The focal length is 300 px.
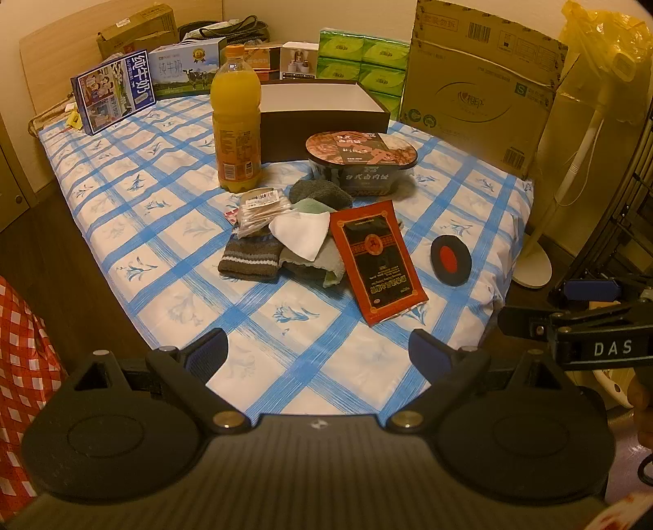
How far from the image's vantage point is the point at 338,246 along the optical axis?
0.406 m

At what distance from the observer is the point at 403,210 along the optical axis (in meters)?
0.552

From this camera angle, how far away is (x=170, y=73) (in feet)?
2.847

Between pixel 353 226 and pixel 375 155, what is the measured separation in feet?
0.575

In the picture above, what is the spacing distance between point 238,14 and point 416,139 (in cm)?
165.6

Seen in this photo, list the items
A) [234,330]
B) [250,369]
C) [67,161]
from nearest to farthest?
[250,369] < [234,330] < [67,161]

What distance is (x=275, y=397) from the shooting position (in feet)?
1.046

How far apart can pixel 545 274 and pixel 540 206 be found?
0.297m

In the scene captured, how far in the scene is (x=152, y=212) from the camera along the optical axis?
0.510 metres

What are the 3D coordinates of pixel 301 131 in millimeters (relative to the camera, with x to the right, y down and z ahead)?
(-35, -260, 590)

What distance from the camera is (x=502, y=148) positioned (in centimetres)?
66.2

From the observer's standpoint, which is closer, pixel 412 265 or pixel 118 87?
pixel 412 265

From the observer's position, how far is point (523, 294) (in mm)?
1023

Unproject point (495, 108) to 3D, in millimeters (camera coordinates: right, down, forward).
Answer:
(447, -380, 608)

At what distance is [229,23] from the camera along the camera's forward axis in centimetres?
132.7

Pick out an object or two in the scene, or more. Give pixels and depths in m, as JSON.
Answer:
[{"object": "grey-green towel", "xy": [322, 265], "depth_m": 0.386}, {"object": "brown striped knit sock", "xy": [251, 261], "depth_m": 0.427}, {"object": "orange juice bottle", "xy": [236, 118], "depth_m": 0.457}, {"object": "instant meal bowl", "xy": [361, 161], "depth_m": 0.496}, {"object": "cotton swab pack", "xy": [263, 212], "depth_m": 0.434}, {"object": "white cloth", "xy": [302, 235], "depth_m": 0.397}]

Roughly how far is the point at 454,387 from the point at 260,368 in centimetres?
30.8

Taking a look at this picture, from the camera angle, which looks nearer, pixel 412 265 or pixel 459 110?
pixel 412 265
